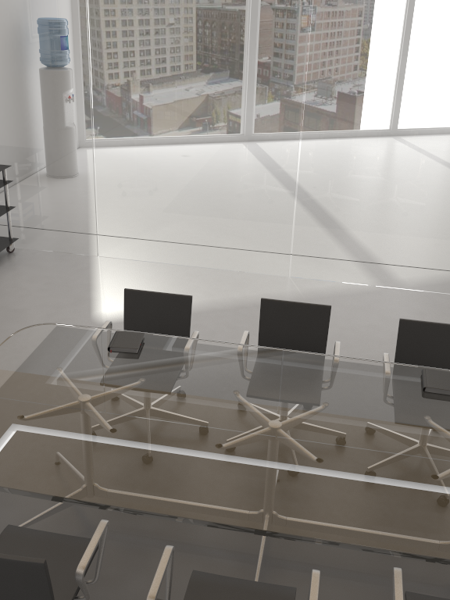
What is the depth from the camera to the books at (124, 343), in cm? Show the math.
Opposite edges: (110, 341), (143, 343)
Actual size across the line of sight ≈ 17.8 cm
Size in pixels = sqrt((143 - 110)^2 + (343 - 341)^2) = 33 px
Focal length ≈ 690 px
Depth = focal length * actual size / size in pixels = 690 * 17.8 / 33 = 372.2 cm
